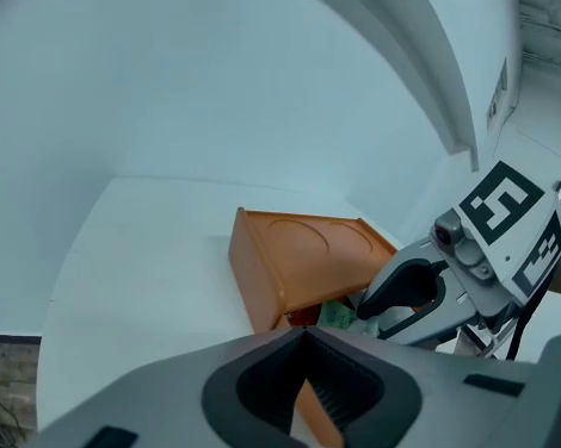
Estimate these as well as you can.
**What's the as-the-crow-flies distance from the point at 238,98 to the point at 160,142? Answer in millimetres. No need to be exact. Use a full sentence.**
The distance separating the point at 238,98 and the point at 160,142 is roughly 210mm.

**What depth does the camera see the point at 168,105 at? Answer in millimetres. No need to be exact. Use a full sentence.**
Looking through the camera, the point at 168,105 is about 343mm away.

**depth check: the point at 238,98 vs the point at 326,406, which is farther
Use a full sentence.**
Of the point at 238,98 and the point at 326,406, the one with the larger depth is the point at 238,98.

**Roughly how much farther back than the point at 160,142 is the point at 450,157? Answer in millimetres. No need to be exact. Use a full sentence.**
Along the depth axis, the point at 450,157 lies beyond the point at 160,142 by 688mm.

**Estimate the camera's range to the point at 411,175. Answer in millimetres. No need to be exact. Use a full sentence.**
The depth of the point at 411,175 is 942mm.

